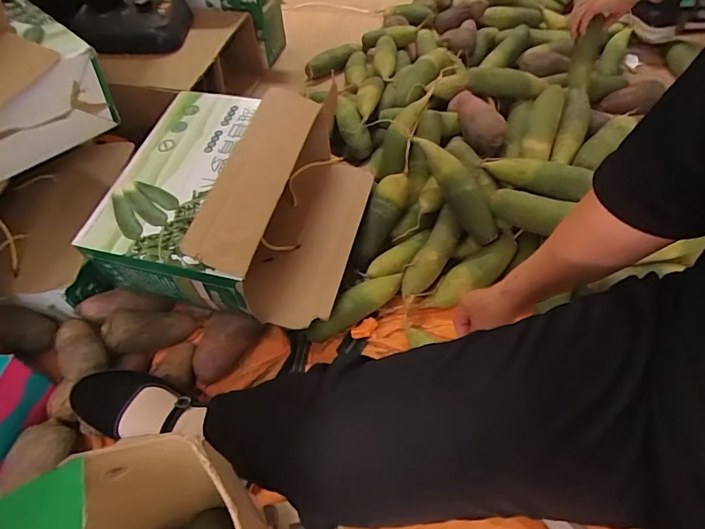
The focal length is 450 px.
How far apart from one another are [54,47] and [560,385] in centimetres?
78.2

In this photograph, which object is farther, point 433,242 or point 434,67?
point 434,67

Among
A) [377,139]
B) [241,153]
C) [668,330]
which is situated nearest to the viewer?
[668,330]

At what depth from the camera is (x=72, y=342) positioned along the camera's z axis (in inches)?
25.80

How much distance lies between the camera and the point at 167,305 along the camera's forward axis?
0.778 metres

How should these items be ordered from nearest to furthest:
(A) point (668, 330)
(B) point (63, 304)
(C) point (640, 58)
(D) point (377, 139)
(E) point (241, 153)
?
(A) point (668, 330)
(E) point (241, 153)
(B) point (63, 304)
(D) point (377, 139)
(C) point (640, 58)

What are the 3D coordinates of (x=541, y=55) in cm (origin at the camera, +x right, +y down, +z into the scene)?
(49.0, -54.3, 116.4)

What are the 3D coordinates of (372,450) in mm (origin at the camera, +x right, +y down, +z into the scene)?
(13, 120, 291)

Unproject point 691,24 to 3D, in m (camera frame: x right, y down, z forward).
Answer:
(0.975, -0.691, 1.292)

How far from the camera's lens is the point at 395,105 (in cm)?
96.0

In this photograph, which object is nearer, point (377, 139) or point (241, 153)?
point (241, 153)

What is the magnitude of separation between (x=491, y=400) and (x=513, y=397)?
16mm

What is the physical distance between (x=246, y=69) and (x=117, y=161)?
49.5cm

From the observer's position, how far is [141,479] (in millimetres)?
366

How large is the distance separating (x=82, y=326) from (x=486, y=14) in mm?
1266

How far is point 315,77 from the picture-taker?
4.056ft

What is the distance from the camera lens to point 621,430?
31.1 cm

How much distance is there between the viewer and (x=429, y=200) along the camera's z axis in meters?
0.828

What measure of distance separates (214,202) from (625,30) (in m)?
1.245

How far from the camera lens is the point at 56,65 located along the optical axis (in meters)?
0.636

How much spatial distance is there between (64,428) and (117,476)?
380 mm

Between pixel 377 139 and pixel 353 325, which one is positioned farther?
pixel 377 139

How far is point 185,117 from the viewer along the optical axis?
78.3 centimetres
